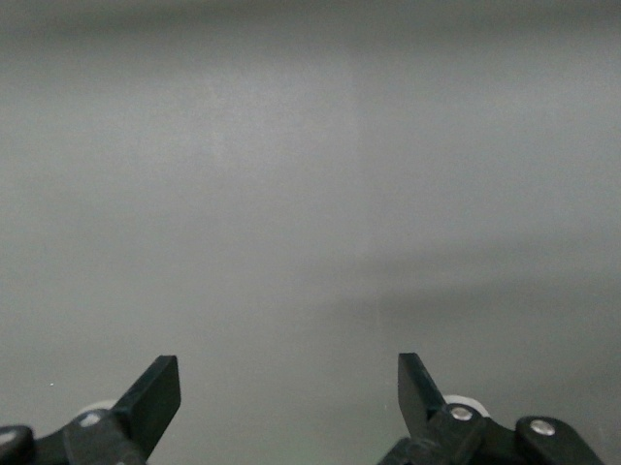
point x=105, y=320 observed depth: 24.3 inches
far object point x=202, y=405 vs point x=525, y=450: Point x=202, y=405
distance point x=525, y=450 to point x=163, y=338: 24.3 inches
point x=40, y=159 depth: 22.7 inches
point x=163, y=338 distance from viewpoint: 24.4 inches
depth of point x=499, y=79: 21.5 inches
direct distance point x=499, y=79–point x=40, y=159: 27.7 inches
